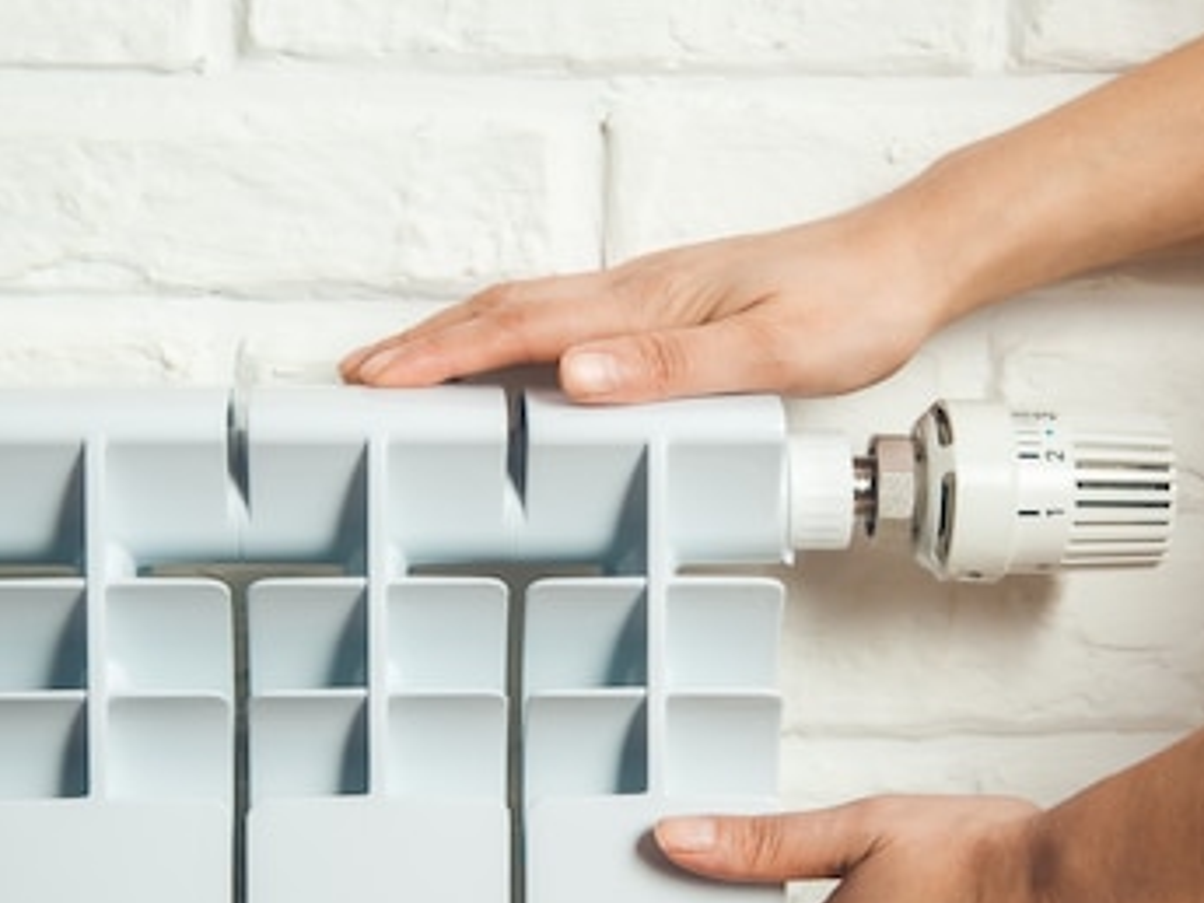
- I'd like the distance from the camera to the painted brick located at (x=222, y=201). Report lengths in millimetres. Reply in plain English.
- The painted brick located at (x=222, y=201) is at a depth of 827 mm.
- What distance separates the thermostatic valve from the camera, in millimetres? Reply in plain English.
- The distance between the lens and the thermostatic valve is 778 mm.
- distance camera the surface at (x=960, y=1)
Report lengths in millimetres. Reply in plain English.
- The photo places the surface at (x=960, y=1) at a depth of 833 mm.
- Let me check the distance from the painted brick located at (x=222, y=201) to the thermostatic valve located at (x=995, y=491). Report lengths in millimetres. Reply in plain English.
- The vector from the painted brick located at (x=222, y=201) to the thermostatic valve located at (x=995, y=491) has a length of 239 mm.
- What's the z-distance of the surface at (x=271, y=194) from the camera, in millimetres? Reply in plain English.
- From where the picture was taken, the surface at (x=271, y=194) is about 827 mm away.
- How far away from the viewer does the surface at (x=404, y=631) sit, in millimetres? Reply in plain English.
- The photo places the surface at (x=404, y=631) at a depth of 763 mm.
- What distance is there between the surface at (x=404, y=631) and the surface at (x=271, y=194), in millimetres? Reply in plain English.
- A string stretched from the surface at (x=404, y=631) to the surface at (x=271, y=194) would measure 147 mm.
